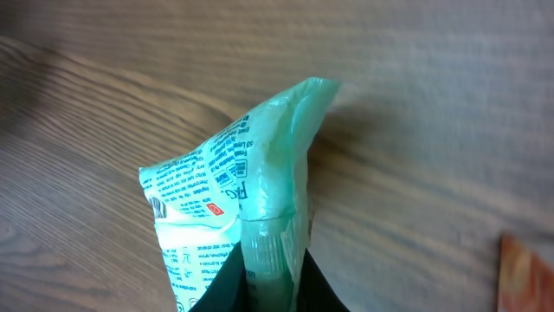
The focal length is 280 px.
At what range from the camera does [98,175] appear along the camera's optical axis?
21.4 centimetres

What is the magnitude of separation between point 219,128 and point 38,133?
0.176m

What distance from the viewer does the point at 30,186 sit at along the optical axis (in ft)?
0.794

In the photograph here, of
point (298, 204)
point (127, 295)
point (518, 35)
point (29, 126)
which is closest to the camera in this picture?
point (298, 204)

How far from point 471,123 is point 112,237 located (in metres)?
0.244

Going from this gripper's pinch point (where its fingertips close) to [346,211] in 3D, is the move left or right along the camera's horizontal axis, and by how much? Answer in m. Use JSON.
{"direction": "right", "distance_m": 0.040}

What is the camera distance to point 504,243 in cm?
12.9

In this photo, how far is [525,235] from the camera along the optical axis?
0.415 feet

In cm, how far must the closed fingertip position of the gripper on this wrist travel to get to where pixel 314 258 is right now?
7.3

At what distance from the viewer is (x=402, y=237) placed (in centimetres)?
14.4

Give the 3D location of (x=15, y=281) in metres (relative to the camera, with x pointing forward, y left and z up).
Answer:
(0.254, 0.236, -0.115)

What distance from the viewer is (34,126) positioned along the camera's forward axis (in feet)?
0.778

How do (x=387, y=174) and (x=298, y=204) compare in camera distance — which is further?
(x=387, y=174)

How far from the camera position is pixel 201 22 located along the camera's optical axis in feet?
0.591

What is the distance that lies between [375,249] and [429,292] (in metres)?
0.033

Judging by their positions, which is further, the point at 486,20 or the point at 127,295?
the point at 127,295

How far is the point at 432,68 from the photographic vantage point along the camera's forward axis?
136 mm

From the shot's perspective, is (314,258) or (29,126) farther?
(29,126)

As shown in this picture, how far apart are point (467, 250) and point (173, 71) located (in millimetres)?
198

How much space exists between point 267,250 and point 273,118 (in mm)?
35

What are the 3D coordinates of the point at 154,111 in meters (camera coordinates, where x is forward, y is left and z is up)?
(0.194, 0.083, 0.030)

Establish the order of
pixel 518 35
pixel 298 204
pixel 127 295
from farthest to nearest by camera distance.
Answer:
1. pixel 127 295
2. pixel 518 35
3. pixel 298 204

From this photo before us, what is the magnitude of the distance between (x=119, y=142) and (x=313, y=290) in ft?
0.634

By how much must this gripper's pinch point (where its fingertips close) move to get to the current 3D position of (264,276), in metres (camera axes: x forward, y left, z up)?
(-0.025, 0.002, 0.005)

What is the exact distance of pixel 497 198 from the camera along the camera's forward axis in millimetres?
129

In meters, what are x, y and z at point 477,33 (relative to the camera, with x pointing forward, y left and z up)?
(0.130, -0.095, 0.057)

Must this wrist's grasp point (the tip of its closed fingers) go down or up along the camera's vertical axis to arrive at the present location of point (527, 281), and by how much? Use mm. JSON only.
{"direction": "down", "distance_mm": 22}
